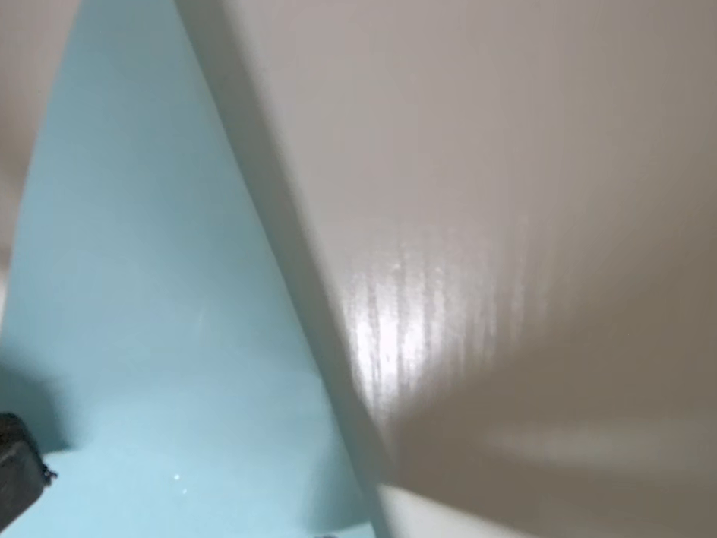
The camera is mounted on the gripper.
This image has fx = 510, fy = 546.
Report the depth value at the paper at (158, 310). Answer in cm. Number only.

10.0

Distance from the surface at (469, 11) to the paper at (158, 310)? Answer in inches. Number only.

2.9

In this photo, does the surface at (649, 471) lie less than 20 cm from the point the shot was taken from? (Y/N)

Y

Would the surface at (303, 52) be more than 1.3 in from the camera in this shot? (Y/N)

Y

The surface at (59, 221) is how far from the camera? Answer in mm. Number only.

101

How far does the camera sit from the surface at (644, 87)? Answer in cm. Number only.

6.6

